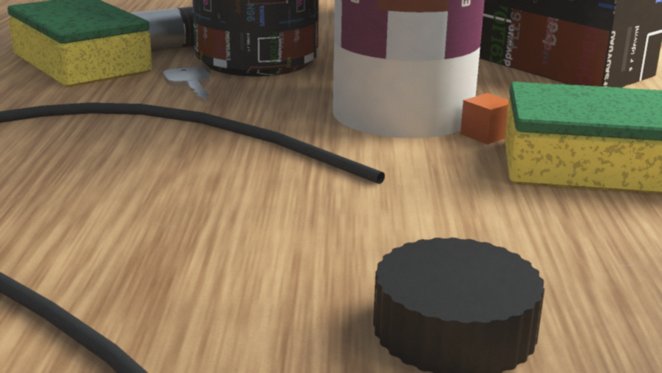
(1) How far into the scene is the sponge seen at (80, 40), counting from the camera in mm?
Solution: The depth is 493 mm.
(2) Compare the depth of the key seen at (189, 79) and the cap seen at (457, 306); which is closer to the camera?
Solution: The closer one is the cap.
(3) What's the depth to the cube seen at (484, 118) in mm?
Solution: Around 425 mm.
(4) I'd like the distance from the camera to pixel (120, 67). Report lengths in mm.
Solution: It's roughly 513 mm from the lens.
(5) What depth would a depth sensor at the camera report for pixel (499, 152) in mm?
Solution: 419 mm or so.
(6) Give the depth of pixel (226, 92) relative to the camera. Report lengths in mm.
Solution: Approximately 495 mm.
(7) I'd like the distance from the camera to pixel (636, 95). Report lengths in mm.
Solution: It's about 404 mm away.
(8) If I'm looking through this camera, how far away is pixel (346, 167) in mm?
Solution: Close to 391 mm.
